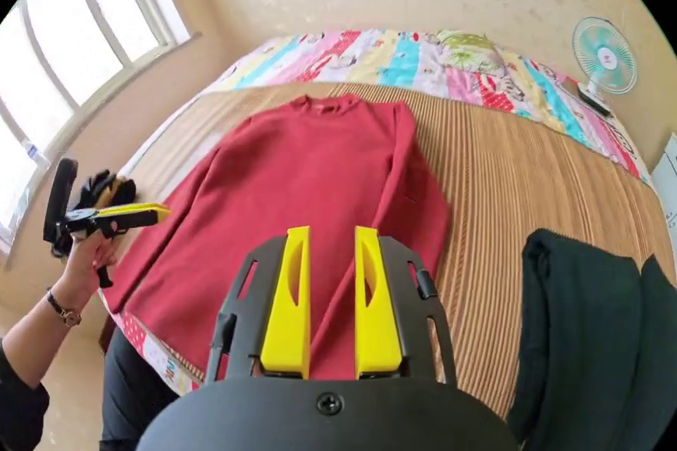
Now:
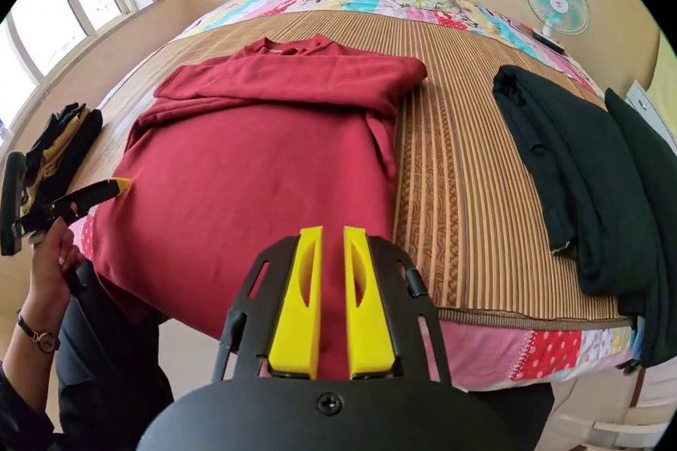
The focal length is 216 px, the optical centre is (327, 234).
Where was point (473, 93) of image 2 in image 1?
[494, 245]
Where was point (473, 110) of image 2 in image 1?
[485, 277]
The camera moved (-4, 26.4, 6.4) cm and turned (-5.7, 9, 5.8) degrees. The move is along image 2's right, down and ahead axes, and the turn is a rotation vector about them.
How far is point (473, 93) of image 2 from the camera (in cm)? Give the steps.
Match in image 1: (494, 245)
Lens distortion: too large to triangulate
Estimated depth ≈ 35.5 cm
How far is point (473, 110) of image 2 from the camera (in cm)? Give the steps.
Match in image 1: (485, 277)
Lens distortion: too large to triangulate
Estimated depth ≈ 33.2 cm
